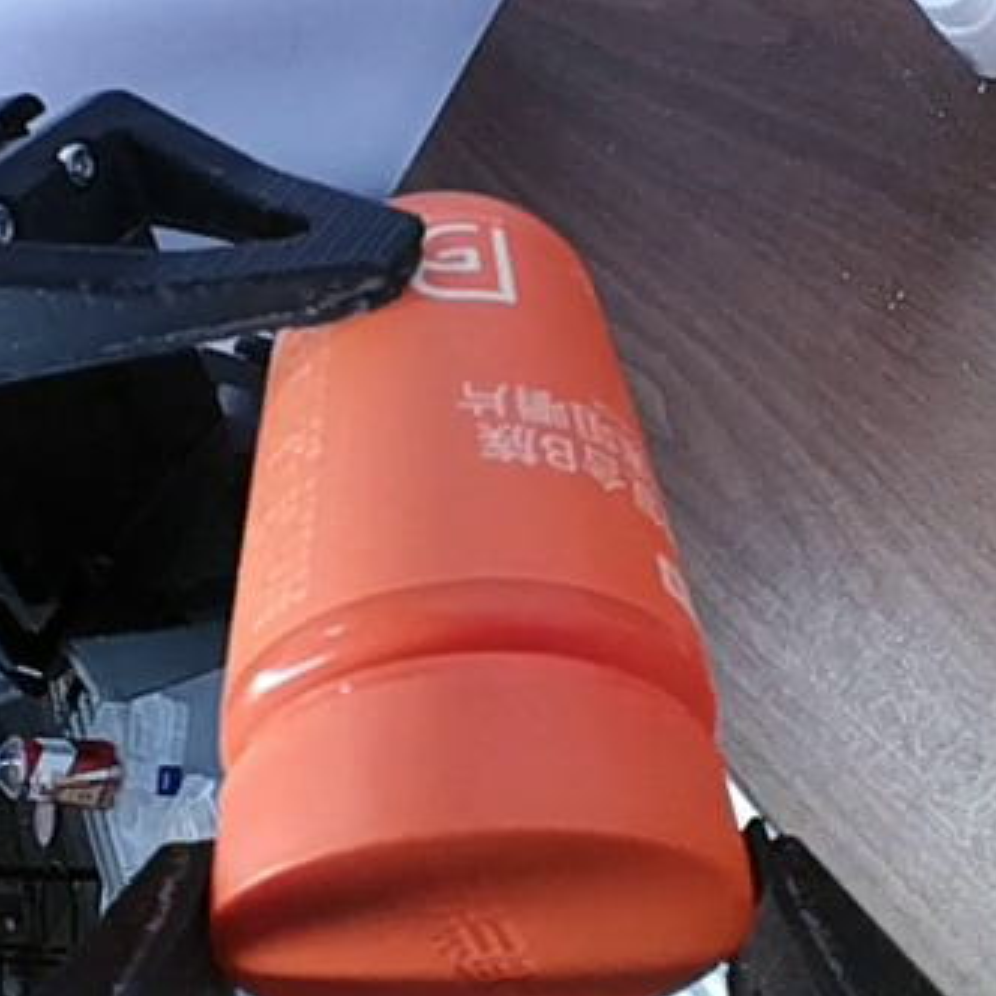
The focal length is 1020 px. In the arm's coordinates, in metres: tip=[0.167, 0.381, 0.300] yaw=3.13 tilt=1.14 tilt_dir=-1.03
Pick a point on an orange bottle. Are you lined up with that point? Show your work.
Orange bottle: at (481, 844)
Going straight down, the gripper lands at: (481, 893)
Offset right in the image ≈ 0.021 m
Offset up in the image ≈ 0.005 m
Image right, in the arm's axes = (cos(yaw), sin(yaw)) = (cos(3.13), sin(3.13)) = (-1.000, 0.012)
Image up, in the arm's axes = (-sin(yaw), cos(yaw)) = (-0.012, -1.000)
Move = offset right · image right + offset up · image up = 0.021 · (-1.000, 0.012) + 0.005 · (-0.012, -1.000) = (-0.021, -0.005) m
New position = tip + move = (0.167, 0.381) + (-0.021, -0.005) = (0.146, 0.376) m
Length of the move = √((-0.021)² + (-0.005)²) = 0.022 m
Lined up (within 0.02 m)? 0.022 ≥ 0.02, so no
